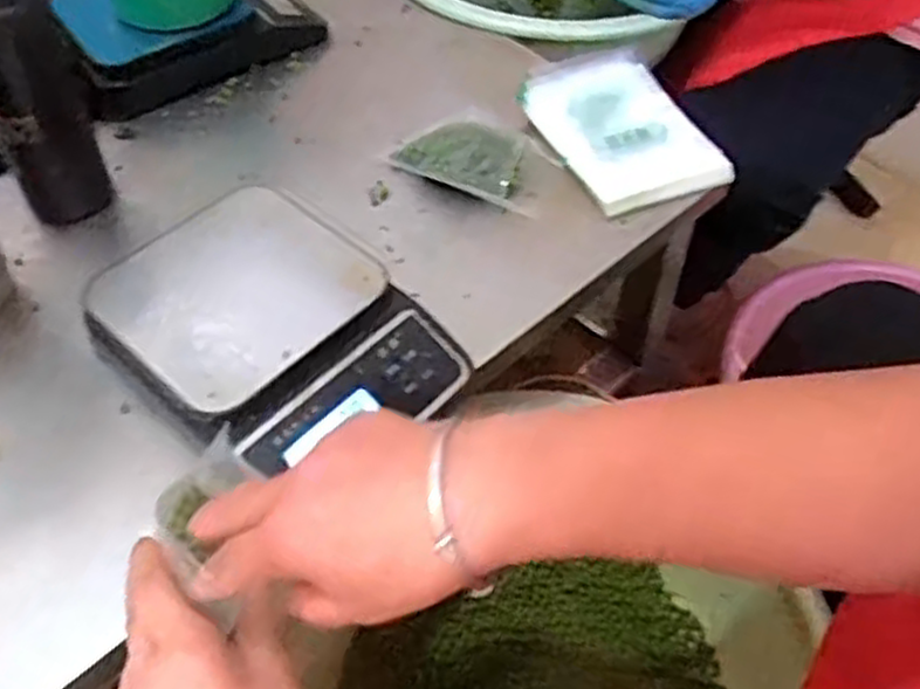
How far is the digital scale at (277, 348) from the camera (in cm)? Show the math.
Edges: (213, 202), (430, 417)
Actual size ≈ 19.2 cm
Size in pixels = √((430 - 213)² + (417 - 202)²) = 305 px
Focal length ≈ 870 px
Distance = focal length × actual size / size in pixels = 870 × 19.2 / 305 = 54.8 cm
